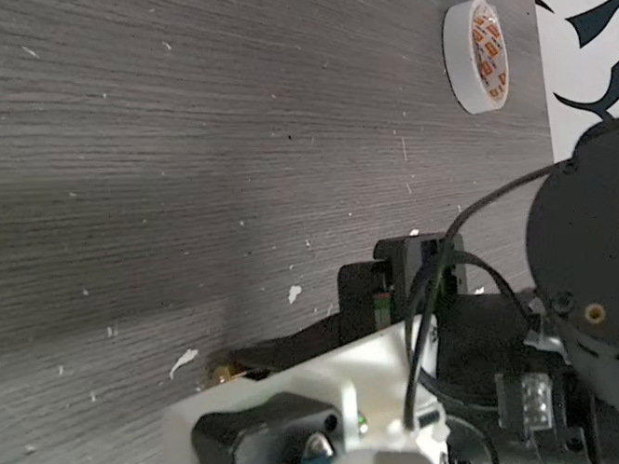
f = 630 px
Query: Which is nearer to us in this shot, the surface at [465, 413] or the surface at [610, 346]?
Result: I'd say the surface at [610, 346].
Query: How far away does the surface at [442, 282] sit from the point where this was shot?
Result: 23.1cm or so.
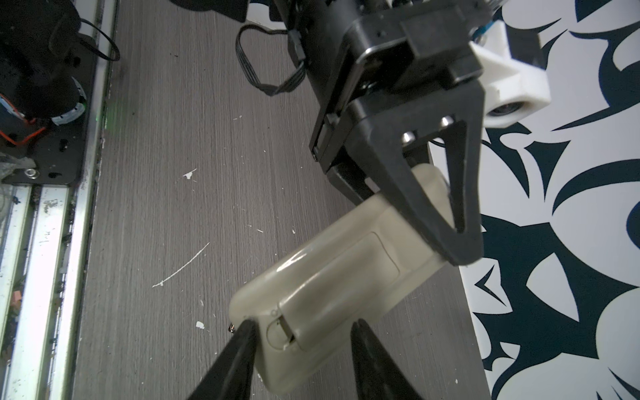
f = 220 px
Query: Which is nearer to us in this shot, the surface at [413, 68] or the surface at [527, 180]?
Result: I'd say the surface at [413, 68].
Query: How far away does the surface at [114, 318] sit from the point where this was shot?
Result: 25.1cm or so.
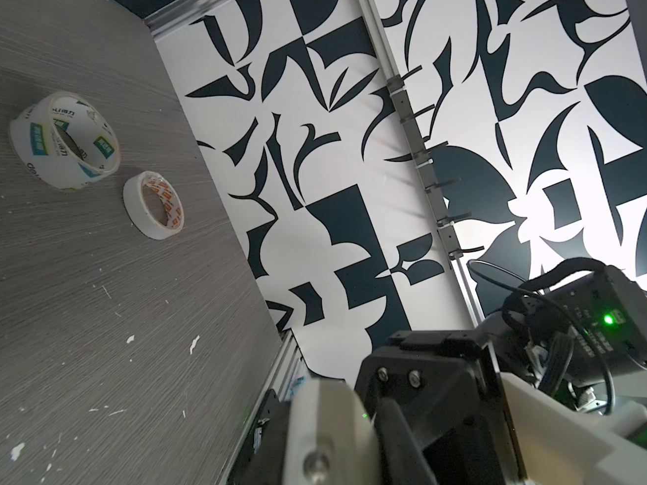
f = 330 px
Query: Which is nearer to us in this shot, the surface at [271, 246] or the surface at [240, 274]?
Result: I'd say the surface at [240, 274].
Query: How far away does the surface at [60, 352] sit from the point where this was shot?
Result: 31.4cm or so.
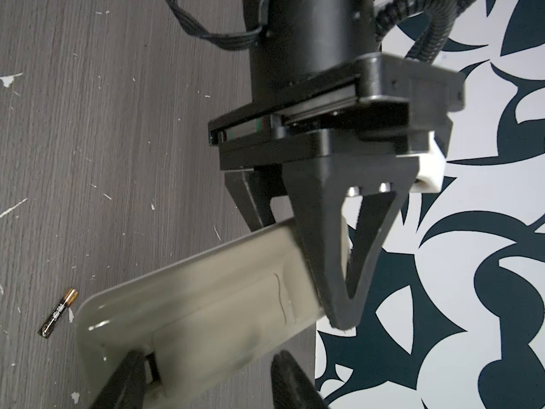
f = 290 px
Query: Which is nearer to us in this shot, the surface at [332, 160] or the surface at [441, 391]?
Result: I'd say the surface at [332, 160].
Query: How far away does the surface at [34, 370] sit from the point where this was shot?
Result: 22.1cm or so.
